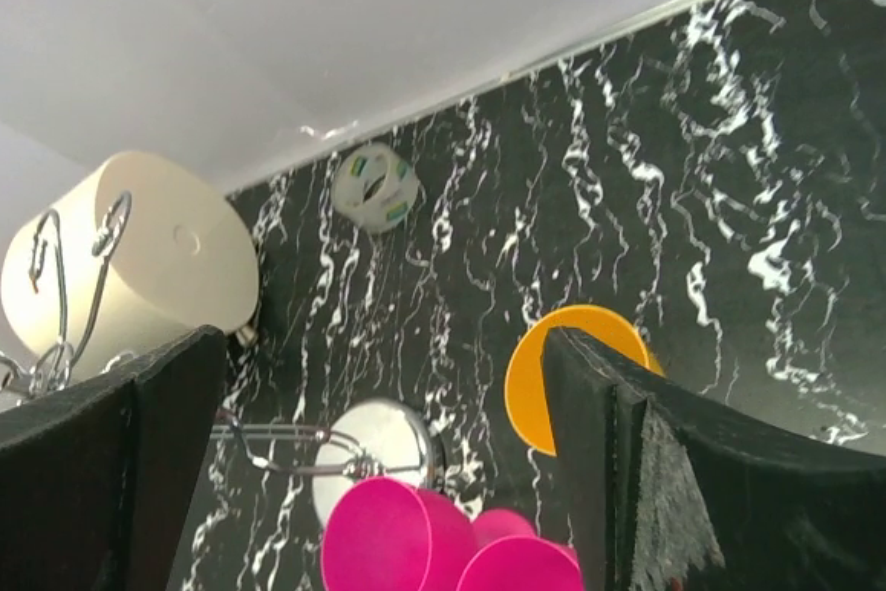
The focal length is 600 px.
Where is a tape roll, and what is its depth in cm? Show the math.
Position in the image: (375, 186)
Endpoints: (352, 220), (399, 157)
Span in the image = sqrt((399 - 352)^2 + (220 - 157)^2) = 79 px
Physical span ≈ 8.9 cm
Distance from the camera = focal length * physical span / span in the image = 600 * 8.9 / 79 = 67.6 cm
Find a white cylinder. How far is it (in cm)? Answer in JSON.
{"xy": [185, 262], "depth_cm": 68.5}
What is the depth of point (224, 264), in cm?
74.2
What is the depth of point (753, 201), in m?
0.473
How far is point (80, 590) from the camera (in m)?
0.081
